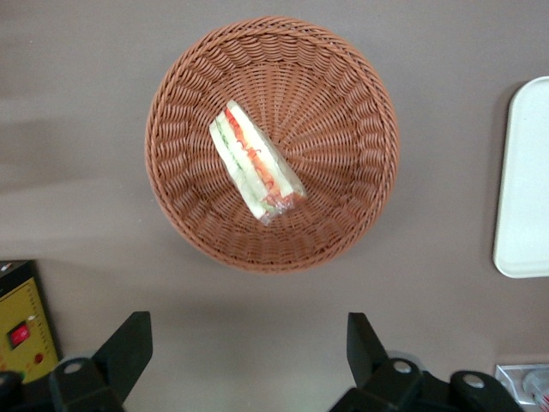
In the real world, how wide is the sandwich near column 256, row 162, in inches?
2.2
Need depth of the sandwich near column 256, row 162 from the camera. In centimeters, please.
34.2
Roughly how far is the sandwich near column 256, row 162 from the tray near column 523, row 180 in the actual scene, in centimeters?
36.0
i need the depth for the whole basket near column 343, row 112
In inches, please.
16.0
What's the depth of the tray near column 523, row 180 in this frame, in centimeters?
43.6
